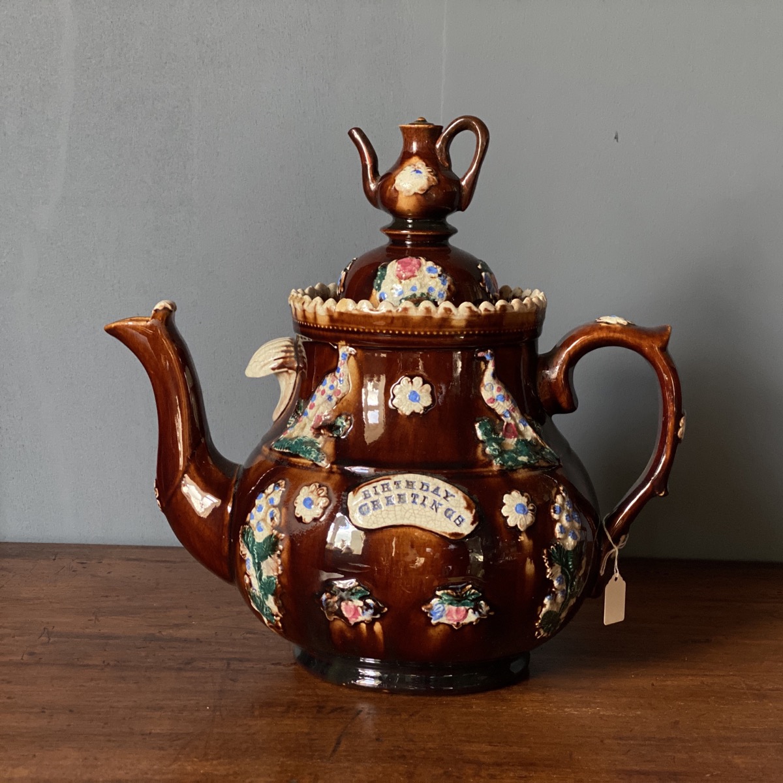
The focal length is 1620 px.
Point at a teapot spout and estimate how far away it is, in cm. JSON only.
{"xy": [183, 442], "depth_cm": 94.3}
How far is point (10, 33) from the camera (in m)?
1.12
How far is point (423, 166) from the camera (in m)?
0.93
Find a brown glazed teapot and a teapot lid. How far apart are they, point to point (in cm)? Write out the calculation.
Brown glazed teapot: at (403, 453), depth ≈ 89.3 cm
Teapot lid: at (419, 254), depth ≈ 92.7 cm
Offset across the image ≈ 11.3 cm
Depth offset = 92.7 − 89.3 = 3.4 cm
Straight-line distance = √(offset across the image² + depth offset²) = √(11.3² + 3.4²) = 11.8 cm
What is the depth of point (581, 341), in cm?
92.9
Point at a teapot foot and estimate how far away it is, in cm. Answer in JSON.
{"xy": [415, 673], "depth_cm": 91.9}
